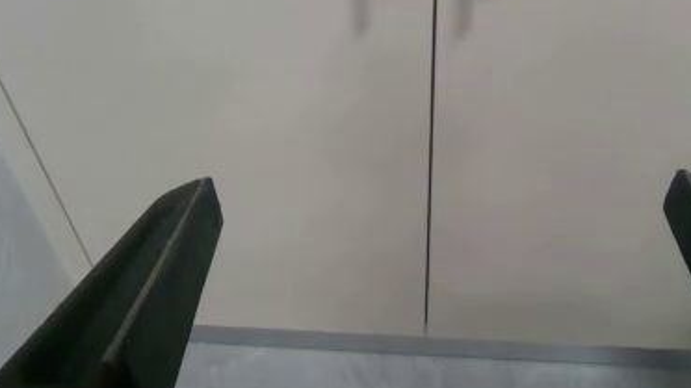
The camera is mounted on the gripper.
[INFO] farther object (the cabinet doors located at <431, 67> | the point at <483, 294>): The point at <483, 294>
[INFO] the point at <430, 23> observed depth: 18.5 in
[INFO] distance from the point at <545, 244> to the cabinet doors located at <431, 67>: 9.0 in
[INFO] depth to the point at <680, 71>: 18.2 in
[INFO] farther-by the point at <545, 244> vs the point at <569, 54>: 5.1 in
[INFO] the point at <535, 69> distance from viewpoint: 19.0 in
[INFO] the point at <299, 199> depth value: 23.9 in
